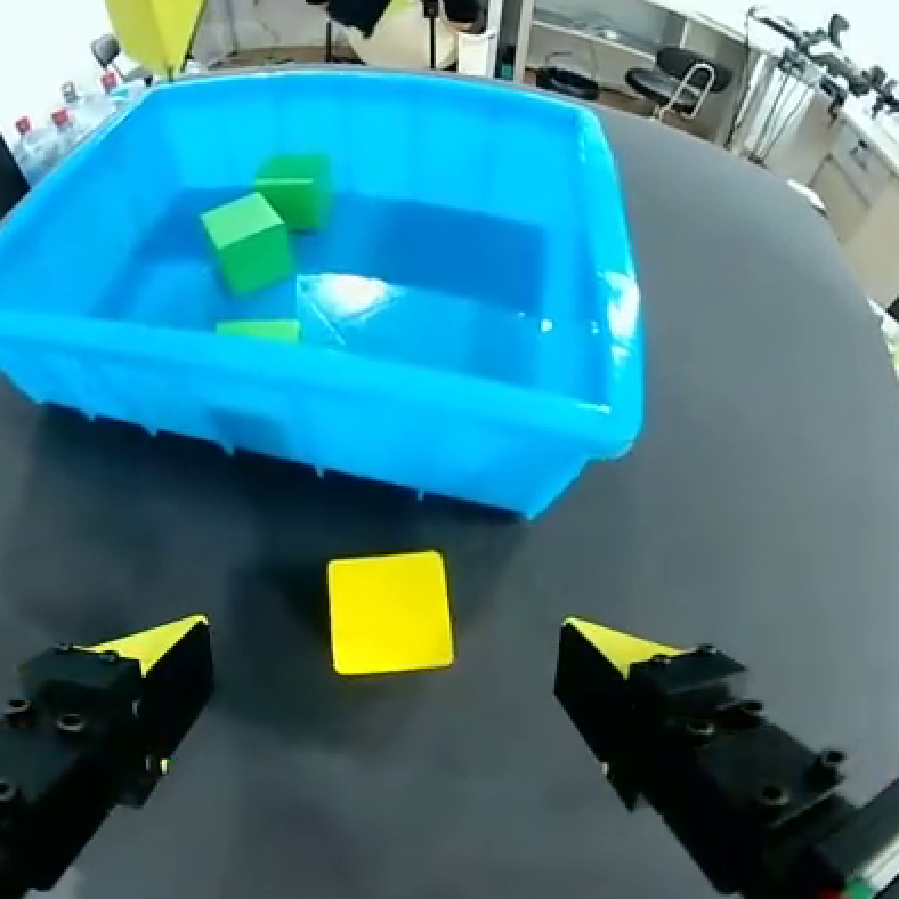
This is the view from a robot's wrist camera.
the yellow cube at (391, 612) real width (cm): 3
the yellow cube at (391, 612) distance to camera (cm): 12
